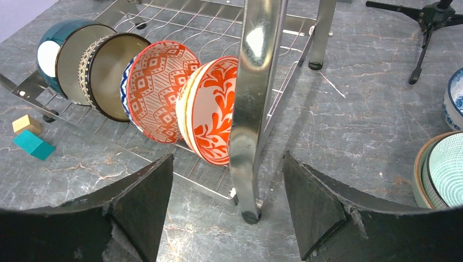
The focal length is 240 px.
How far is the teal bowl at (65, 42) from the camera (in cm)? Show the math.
Real span ≈ 9.4 cm
Edge pixels: (57, 92), (83, 19)
Apparent span = sqrt((83 - 57)^2 + (92 - 19)^2) = 77 px
Distance from the camera = focal length * real span / apparent span = 240 * 9.4 / 77 = 29.3 cm
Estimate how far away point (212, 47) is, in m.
0.447
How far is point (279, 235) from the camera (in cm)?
26.4
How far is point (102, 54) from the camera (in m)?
0.271
